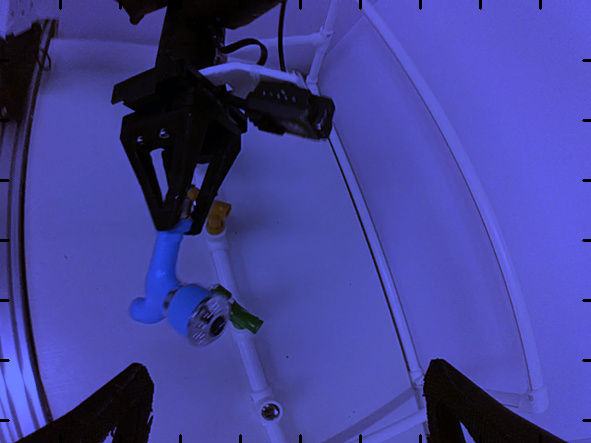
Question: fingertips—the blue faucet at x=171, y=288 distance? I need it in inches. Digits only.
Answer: 5.3

